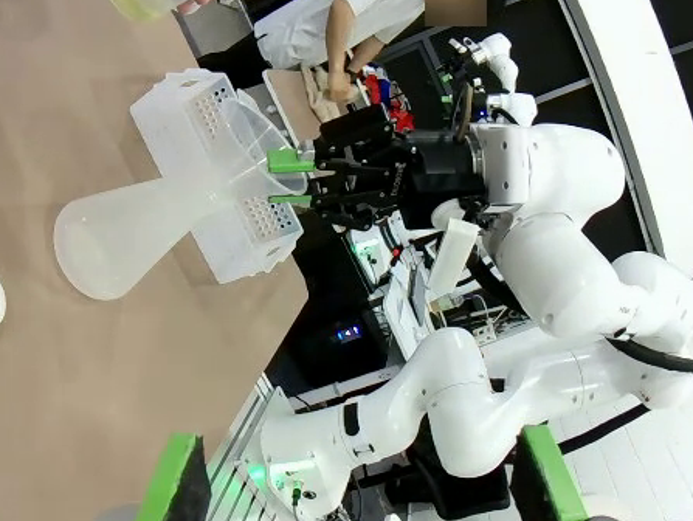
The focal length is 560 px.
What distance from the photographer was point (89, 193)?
1.791ft

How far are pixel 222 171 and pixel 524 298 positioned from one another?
313 millimetres

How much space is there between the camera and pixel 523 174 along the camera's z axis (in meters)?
0.440

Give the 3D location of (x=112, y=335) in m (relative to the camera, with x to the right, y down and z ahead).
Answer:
(-0.225, 0.070, 0.503)

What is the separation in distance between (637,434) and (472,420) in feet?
9.912

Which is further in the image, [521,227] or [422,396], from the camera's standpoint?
[422,396]

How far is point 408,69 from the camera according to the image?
4865 millimetres

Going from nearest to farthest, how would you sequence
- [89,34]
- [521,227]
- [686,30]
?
[521,227] < [89,34] < [686,30]

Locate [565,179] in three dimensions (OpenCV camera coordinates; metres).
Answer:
(0.210, -0.080, 0.510)

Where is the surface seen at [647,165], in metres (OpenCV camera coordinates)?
(2.622, -0.863, 4.380)

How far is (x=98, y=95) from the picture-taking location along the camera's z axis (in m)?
0.622

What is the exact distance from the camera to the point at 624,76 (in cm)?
421.3

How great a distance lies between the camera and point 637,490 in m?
2.703

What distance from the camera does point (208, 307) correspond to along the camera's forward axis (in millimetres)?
691

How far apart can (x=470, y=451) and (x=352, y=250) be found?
1.256 metres

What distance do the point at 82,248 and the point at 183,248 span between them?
0.197 metres

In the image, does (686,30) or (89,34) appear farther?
(686,30)

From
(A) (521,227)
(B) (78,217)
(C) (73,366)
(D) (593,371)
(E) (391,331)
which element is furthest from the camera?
(E) (391,331)

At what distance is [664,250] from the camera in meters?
4.567

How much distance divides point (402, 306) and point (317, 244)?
0.424 metres

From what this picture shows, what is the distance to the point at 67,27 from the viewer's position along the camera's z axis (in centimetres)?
59.7

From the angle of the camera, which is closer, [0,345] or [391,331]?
[0,345]

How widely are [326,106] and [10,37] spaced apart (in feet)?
6.200
